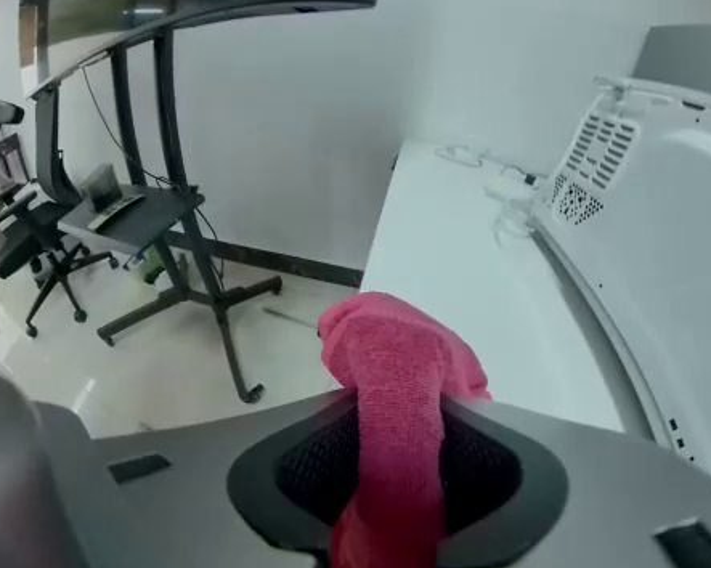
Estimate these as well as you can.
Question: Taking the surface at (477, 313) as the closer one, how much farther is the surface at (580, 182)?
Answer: The additional distance from the camera to the surface at (580, 182), beyond the surface at (477, 313), is 2.8 centimetres.

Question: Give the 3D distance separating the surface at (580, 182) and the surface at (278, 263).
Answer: The distance from the surface at (580, 182) to the surface at (278, 263) is 128.6 centimetres.

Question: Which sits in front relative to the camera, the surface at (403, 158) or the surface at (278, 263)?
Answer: Of the surface at (403, 158) and the surface at (278, 263), the lower depth value goes to the surface at (403, 158).

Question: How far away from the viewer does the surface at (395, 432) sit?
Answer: The depth of the surface at (395, 432) is 8.4 centimetres.

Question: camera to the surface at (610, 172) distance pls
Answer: Along the camera's viewing axis, the surface at (610, 172) is 15.7 centimetres out.

